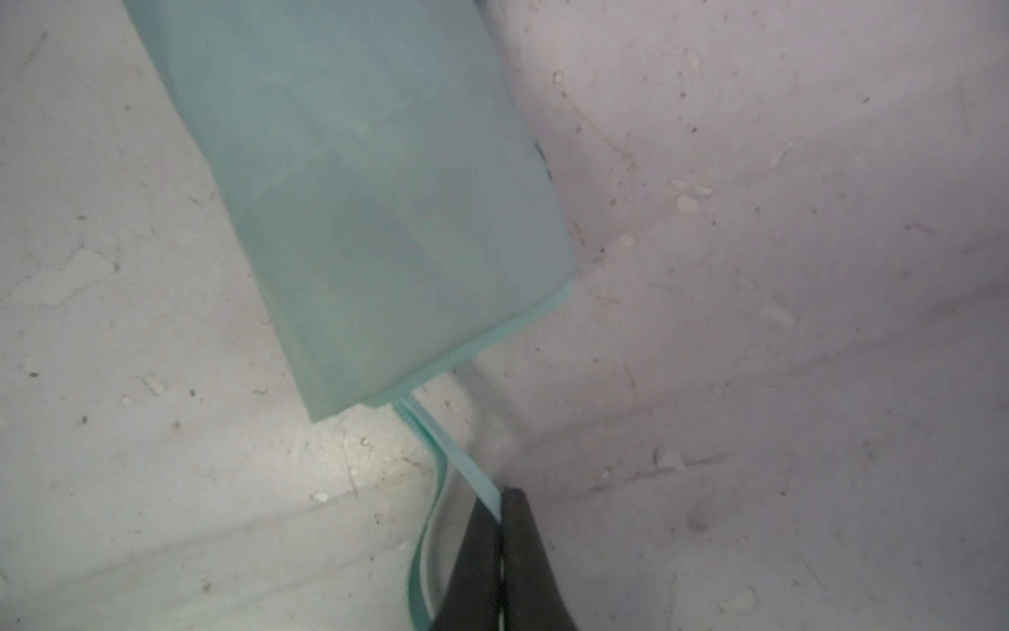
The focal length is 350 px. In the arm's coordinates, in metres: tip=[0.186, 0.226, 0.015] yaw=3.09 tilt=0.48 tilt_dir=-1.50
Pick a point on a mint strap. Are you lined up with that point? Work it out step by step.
Mint strap: at (469, 464)
Where the gripper would land: (501, 507)
Gap right in the image ~ -0.009 m
Gap up in the image ~ 0.012 m
Image right, in the arm's axes = (cos(yaw), sin(yaw)) = (cos(3.09), sin(3.09)) = (-0.999, 0.052)
Image up, in the arm's axes = (-sin(yaw), cos(yaw)) = (-0.052, -0.999)
Move = gap right * image right + gap up * image up = -0.009 * (-0.999, 0.052) + 0.012 * (-0.052, -0.999) = (0.008, -0.012) m
Goal = tip + move = (0.186, 0.226) + (0.008, -0.012) = (0.194, 0.214) m
Length of the move = sqrt(0.008**2 + (-0.012)**2) = 0.014 m
Lined up (within 0.02 m)? 0.014 < 0.02, so yes
